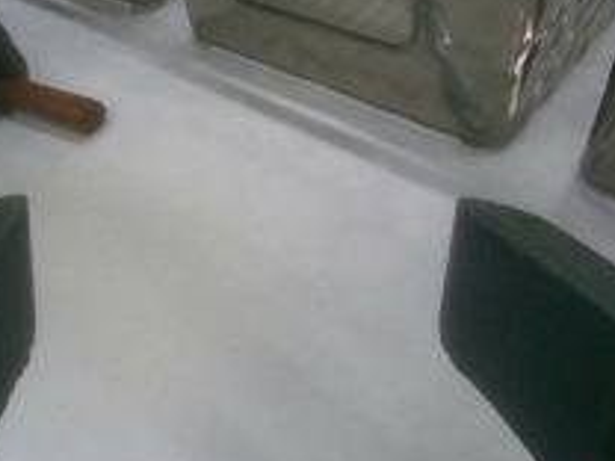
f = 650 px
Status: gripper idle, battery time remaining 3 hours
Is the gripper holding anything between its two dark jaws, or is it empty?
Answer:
It's empty.
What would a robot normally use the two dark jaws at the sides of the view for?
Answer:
They are normally used to grasp and hold objects.
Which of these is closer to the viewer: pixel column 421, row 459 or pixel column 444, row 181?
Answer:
pixel column 421, row 459
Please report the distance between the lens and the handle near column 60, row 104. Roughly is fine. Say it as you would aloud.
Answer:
twenty-six centimetres
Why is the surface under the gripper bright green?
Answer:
The surface isn't green; it is white or pale grey.
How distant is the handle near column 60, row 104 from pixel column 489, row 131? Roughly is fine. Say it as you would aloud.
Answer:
seventeen centimetres
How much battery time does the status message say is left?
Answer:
The status message says 3 hours of battery time are left.
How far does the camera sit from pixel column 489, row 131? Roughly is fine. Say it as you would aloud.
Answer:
twenty-three centimetres
